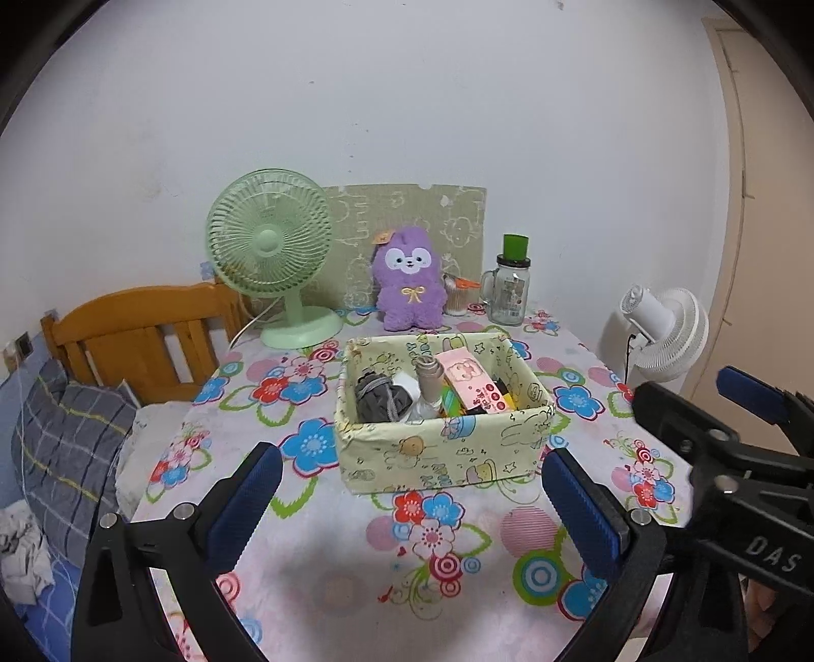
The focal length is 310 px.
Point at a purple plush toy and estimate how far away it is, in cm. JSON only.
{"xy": [405, 265], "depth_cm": 60.2}
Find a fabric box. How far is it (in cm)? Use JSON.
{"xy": [487, 446], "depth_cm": 26.7}
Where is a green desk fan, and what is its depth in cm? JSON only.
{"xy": [269, 230], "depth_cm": 40.7}
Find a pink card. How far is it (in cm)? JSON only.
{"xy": [464, 373], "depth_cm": 30.9}
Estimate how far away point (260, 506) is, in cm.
8.7
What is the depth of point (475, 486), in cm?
30.2
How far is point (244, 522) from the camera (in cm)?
7.5
